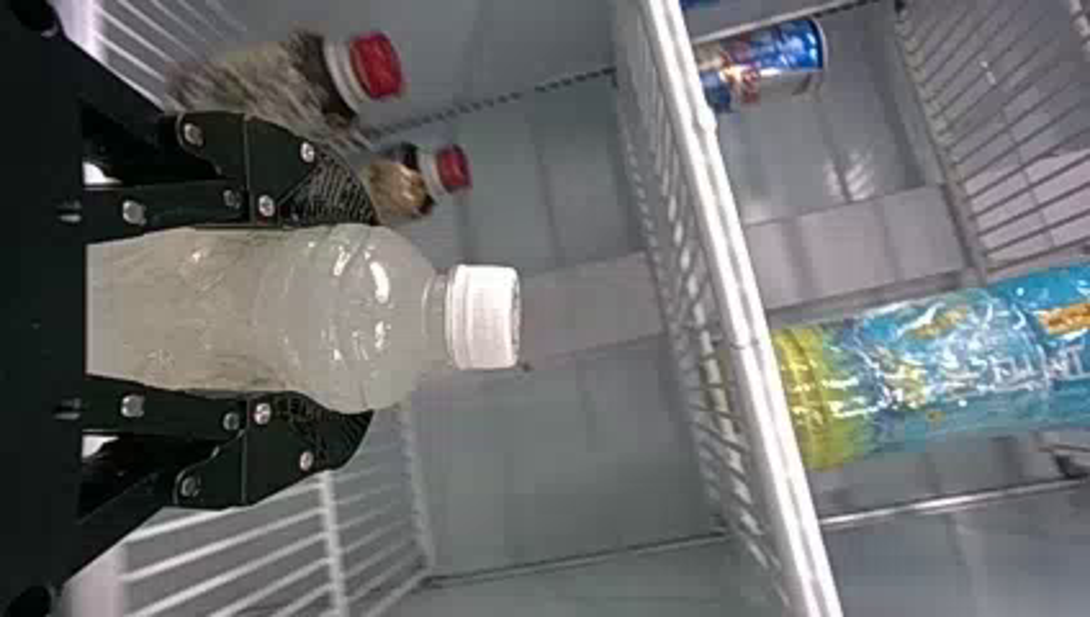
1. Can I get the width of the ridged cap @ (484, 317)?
0.022 m.
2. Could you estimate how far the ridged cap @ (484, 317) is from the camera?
0.155 m.
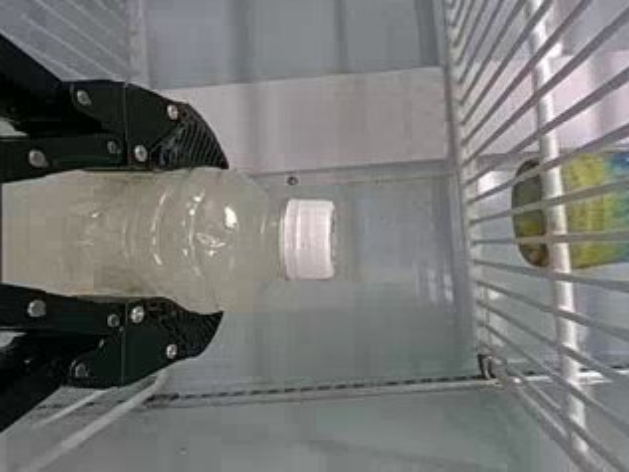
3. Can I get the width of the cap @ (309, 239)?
0.019 m.
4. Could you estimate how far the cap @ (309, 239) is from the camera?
0.152 m.
